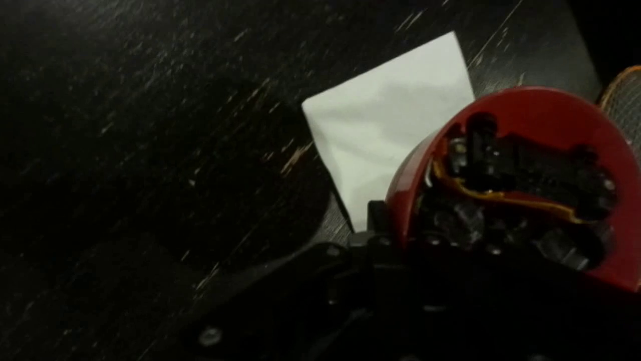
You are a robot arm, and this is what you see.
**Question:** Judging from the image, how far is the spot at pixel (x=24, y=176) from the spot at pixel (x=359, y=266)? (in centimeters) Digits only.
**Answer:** 17.9

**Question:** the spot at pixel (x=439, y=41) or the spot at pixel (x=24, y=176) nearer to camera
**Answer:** spot at pixel (x=24, y=176)

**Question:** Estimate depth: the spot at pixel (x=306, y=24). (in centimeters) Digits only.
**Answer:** 25.6

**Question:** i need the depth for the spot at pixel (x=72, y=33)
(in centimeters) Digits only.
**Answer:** 19.3

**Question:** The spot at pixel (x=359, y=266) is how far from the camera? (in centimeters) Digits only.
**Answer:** 12.3

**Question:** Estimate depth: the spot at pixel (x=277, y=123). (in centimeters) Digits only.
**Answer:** 25.0

